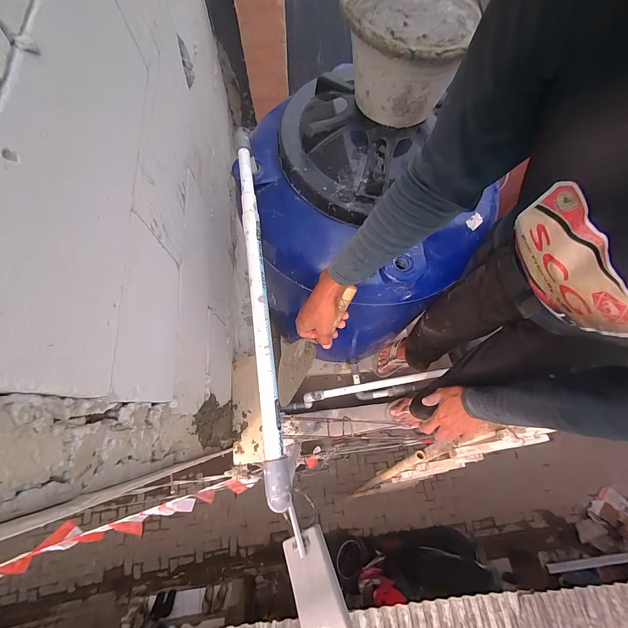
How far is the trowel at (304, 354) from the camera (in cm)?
61.8
